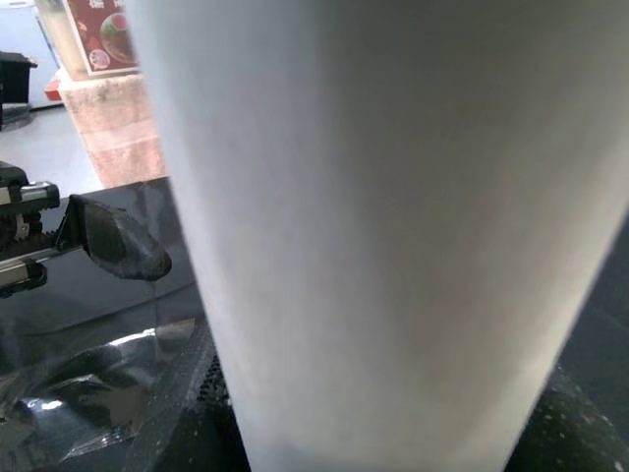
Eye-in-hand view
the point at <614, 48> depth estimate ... 35 mm
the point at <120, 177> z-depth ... 685 mm
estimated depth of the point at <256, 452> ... 65 mm
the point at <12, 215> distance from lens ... 170 mm
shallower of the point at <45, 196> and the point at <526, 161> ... the point at <526, 161>
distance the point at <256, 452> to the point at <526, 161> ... 59 mm
